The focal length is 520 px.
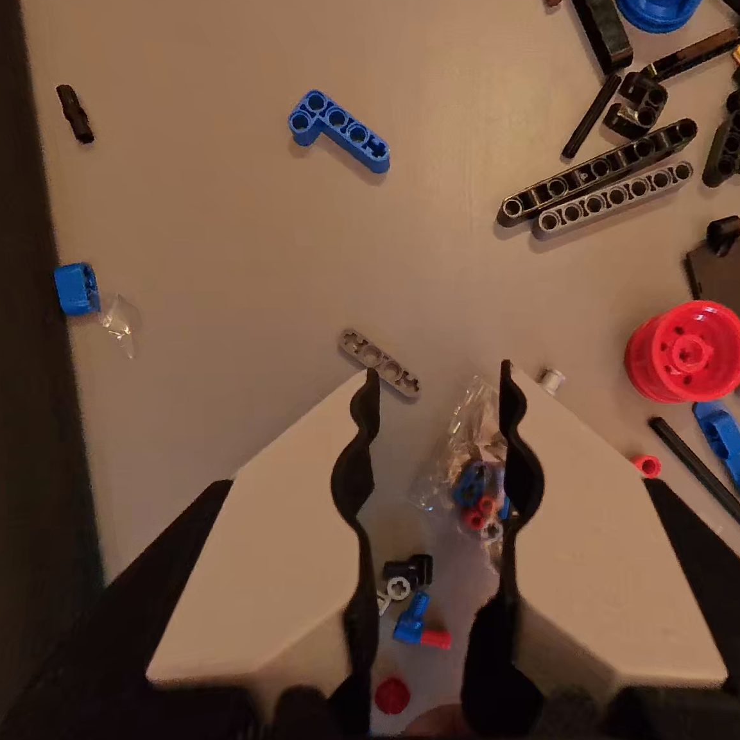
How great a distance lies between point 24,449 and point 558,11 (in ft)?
0.707

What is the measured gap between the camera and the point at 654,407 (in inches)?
6.40

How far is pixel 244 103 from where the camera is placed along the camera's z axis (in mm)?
183

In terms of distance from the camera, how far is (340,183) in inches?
7.02

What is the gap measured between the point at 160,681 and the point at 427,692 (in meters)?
0.124

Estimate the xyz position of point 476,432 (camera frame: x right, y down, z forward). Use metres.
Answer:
(0.036, 0.021, 0.165)

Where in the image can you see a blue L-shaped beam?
(337,129)

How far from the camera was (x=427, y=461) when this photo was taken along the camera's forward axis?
16.6 cm

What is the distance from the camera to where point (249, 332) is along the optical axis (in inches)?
6.87

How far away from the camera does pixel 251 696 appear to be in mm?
61

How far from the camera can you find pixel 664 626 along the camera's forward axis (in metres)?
0.060

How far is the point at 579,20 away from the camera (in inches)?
7.06

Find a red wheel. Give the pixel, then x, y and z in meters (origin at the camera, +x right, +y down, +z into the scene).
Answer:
(687, 351), at (0.103, -0.005, 0.154)

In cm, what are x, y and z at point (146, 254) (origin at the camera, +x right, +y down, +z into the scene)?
(-6.8, -3.4, 17.9)
